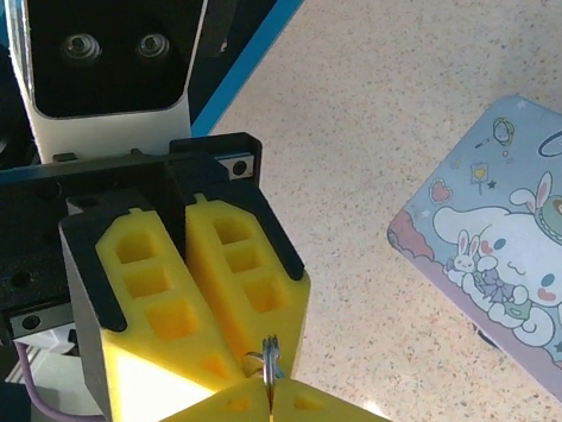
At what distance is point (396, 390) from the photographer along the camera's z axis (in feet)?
1.218

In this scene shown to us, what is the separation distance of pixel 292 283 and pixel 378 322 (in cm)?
30.2

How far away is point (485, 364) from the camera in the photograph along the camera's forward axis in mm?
335

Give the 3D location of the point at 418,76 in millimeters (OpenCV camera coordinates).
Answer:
(138, -134, 475)

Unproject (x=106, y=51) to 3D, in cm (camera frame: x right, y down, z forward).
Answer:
(-4.5, -4.1, 11.9)

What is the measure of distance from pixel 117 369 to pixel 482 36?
17.73 inches

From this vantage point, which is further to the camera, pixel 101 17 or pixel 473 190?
pixel 473 190

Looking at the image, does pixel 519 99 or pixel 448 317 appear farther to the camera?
pixel 448 317

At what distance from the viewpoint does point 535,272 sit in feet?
0.875

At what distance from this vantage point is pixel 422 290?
38.8 centimetres

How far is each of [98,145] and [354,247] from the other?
0.334 metres

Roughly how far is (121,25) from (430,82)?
401 millimetres

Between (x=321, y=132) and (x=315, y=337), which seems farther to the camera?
(x=321, y=132)

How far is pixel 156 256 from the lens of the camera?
0.123m

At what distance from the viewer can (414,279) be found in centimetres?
39.8

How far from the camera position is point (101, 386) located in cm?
11.3

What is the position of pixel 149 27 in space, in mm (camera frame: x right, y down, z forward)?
(-34, -47, 119)

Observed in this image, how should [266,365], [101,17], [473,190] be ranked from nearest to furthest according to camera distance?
[266,365] → [101,17] → [473,190]

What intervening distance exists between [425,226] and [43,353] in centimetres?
79.8

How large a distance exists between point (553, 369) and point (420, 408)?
0.444 ft

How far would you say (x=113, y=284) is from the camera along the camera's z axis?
0.362ft

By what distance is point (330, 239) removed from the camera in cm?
47.5

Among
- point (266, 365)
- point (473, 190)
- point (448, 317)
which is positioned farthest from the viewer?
point (448, 317)
